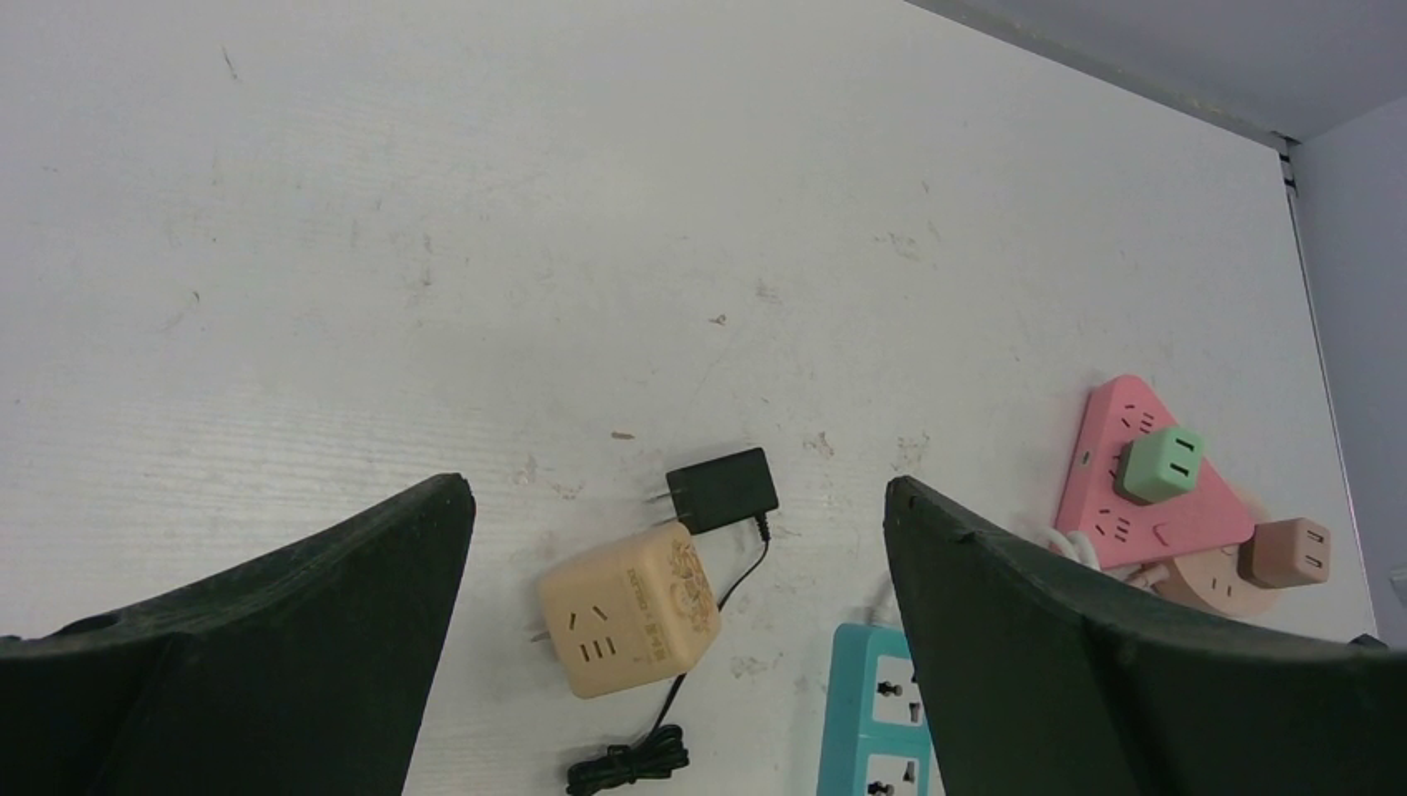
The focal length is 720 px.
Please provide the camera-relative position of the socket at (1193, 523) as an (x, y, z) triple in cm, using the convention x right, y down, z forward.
(33.1, 7.8, 47.6)
